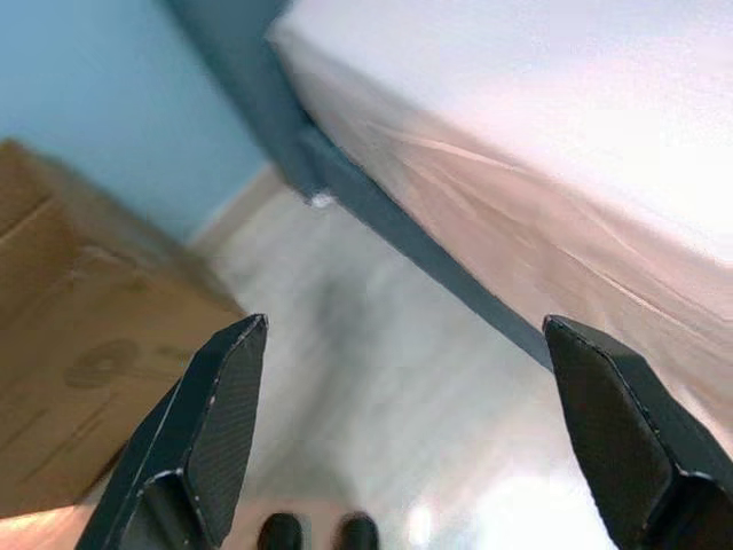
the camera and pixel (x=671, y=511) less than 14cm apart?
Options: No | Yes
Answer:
Yes
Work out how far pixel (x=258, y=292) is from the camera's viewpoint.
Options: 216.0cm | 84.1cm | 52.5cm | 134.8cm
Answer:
84.1cm
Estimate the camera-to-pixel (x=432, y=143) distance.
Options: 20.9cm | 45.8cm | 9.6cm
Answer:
45.8cm
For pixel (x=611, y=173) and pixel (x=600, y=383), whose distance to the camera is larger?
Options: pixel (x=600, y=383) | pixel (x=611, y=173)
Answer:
pixel (x=611, y=173)
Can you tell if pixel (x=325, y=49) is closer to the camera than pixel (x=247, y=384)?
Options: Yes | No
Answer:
No
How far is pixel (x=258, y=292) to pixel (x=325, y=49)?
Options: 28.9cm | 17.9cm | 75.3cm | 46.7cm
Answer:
46.7cm
